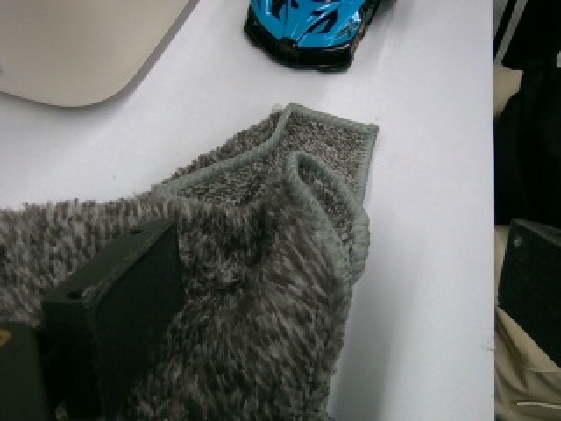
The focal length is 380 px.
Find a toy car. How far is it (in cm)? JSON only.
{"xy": [307, 30], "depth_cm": 20.7}
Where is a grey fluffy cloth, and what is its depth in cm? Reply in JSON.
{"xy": [263, 199], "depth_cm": 14.0}
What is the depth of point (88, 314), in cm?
5.9
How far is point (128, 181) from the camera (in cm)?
17.7
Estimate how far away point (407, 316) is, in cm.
16.3
